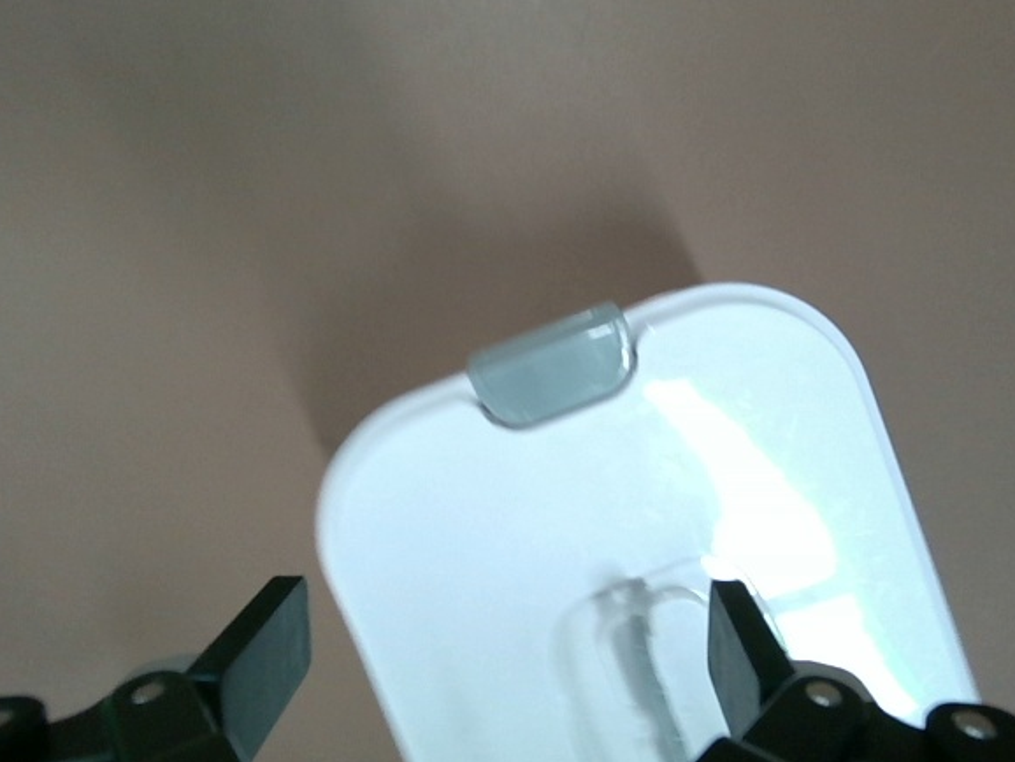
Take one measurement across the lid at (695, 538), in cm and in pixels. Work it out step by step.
Real size ≈ 24.0 cm
Opposite edges: (361, 654), (897, 468)
Size in the image = sqrt((897 - 361)^2 + (654 - 468)^2) = 567 px
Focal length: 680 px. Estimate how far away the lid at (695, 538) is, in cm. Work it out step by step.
Distance = focal length * real size / size in the image = 680 * 24.0 / 567 = 28.8 cm
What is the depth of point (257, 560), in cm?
44.4
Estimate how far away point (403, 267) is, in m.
0.423
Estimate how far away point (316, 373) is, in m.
0.431
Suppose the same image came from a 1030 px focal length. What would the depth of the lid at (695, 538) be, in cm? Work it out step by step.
Distance = focal length * real size / size in the image = 1030 * 24.0 / 567 = 43.6 cm
